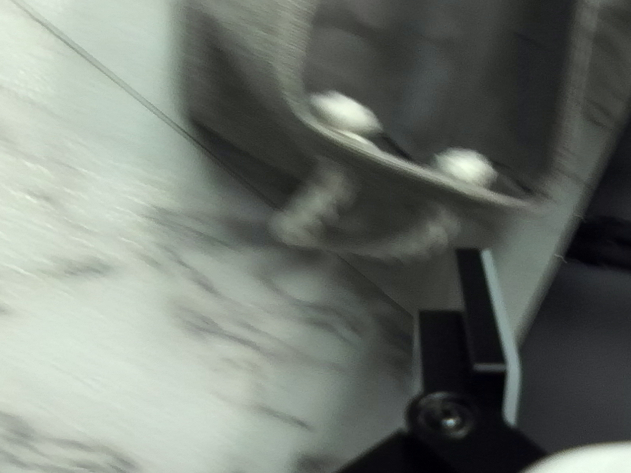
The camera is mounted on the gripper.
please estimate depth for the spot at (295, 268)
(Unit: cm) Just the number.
49.2
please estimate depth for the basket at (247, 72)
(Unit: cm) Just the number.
36.3
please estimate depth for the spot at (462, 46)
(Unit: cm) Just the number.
53.3
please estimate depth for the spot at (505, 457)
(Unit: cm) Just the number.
9.5
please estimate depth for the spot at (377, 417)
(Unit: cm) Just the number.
55.0
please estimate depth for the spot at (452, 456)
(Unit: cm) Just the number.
9.6
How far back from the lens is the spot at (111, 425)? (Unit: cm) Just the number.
43.2
